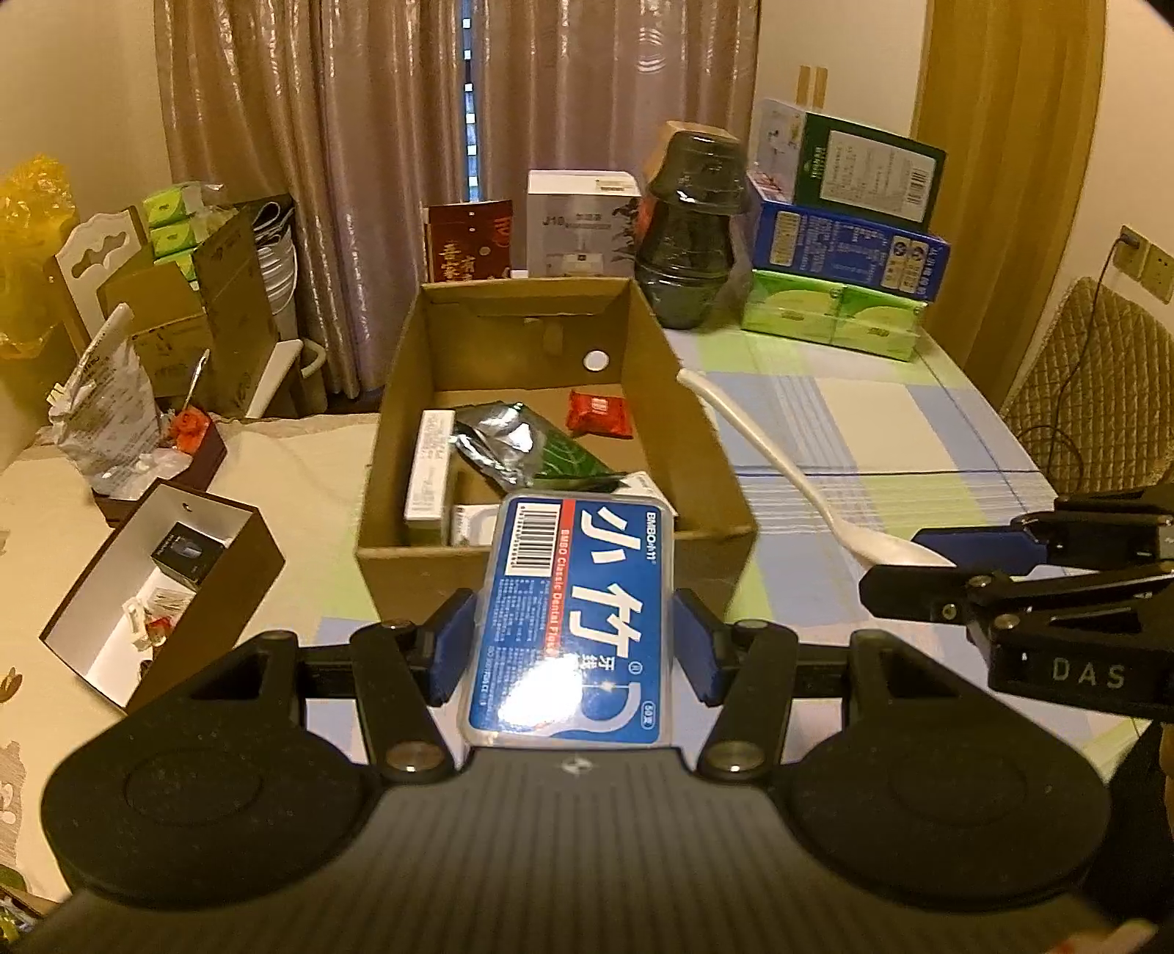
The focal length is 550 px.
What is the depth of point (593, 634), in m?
0.135
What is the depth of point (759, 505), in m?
0.478
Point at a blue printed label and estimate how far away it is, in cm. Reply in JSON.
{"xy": [569, 660], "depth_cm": 13.0}
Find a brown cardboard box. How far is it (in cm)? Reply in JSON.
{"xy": [515, 339], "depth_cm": 54.9}
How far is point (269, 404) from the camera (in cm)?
115.2
